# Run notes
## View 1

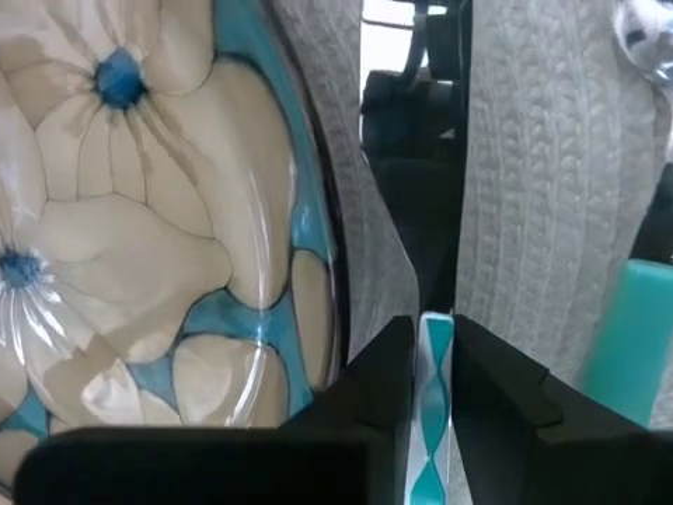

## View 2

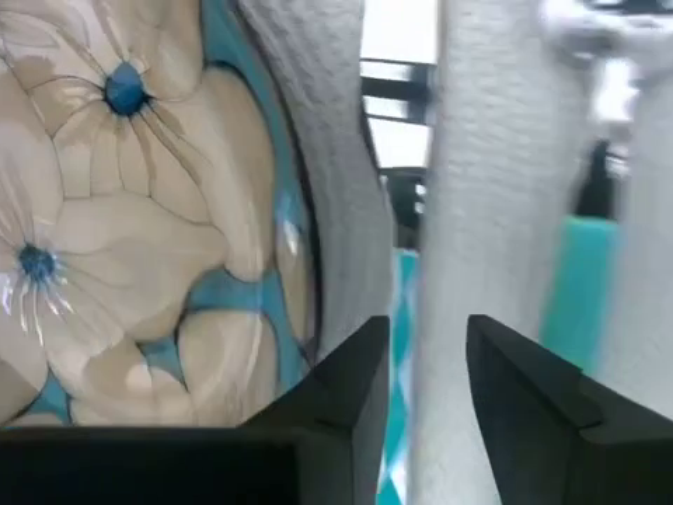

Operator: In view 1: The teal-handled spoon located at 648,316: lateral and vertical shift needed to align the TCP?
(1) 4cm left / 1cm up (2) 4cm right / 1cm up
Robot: 2
